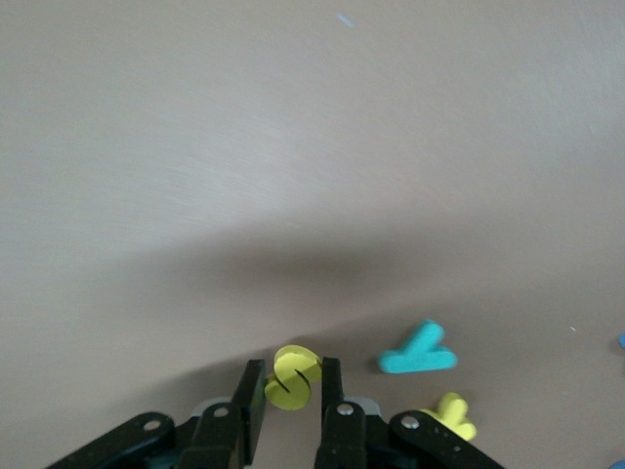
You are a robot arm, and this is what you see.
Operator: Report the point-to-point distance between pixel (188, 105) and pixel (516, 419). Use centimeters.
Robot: 22.2 cm
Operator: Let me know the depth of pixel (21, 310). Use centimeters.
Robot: 16.4 cm
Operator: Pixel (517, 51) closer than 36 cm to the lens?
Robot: yes
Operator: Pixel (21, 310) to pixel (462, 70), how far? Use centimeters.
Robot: 22.7 cm
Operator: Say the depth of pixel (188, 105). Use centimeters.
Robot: 16.5 cm
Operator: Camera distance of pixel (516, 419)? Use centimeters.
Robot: 19.4 cm
